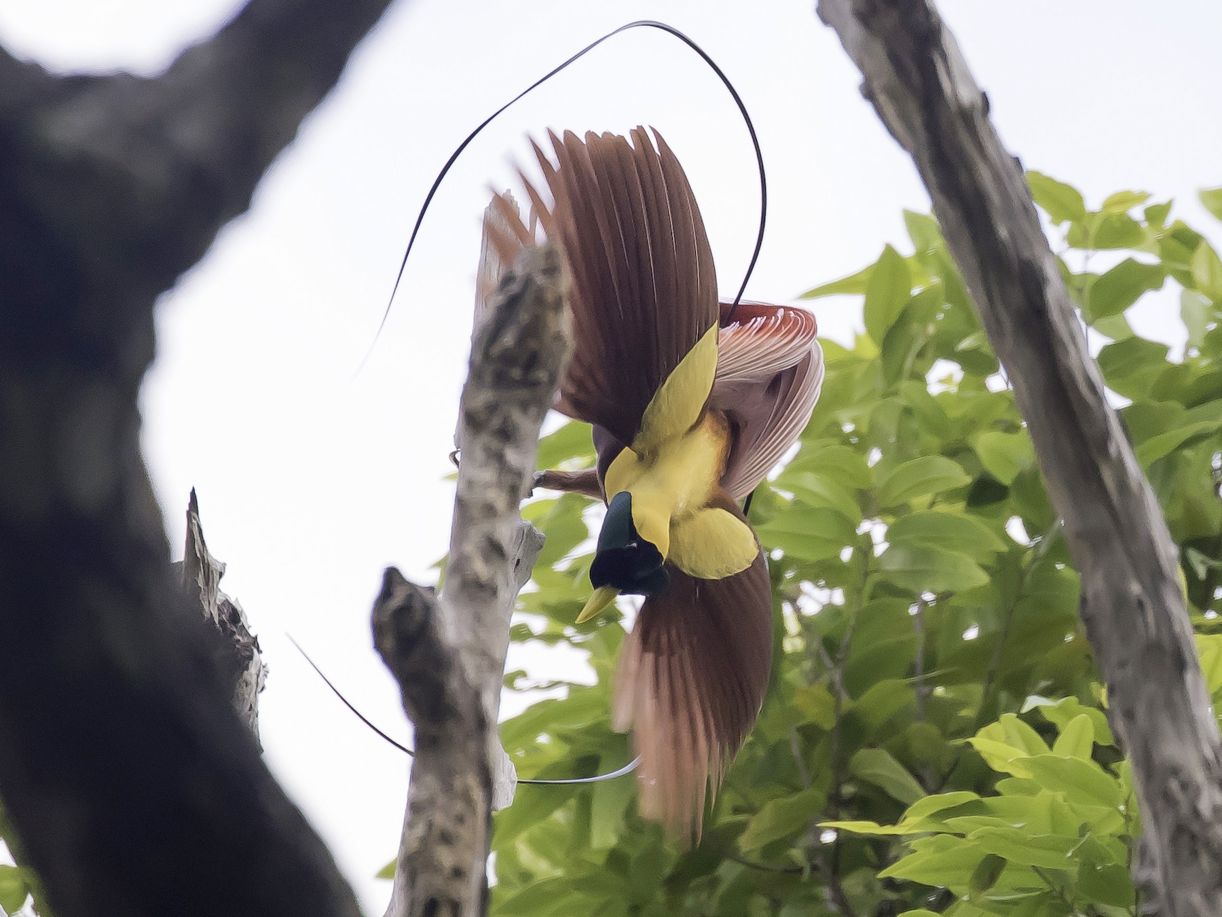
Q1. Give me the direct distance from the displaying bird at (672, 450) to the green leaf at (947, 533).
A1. about 23.6 centimetres

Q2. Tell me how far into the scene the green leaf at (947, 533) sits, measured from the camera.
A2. about 107.6 centimetres

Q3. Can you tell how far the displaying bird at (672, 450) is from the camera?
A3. about 94.6 centimetres

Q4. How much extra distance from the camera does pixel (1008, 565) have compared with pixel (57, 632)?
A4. about 63.3 centimetres

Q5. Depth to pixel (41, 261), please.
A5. about 54.8 centimetres

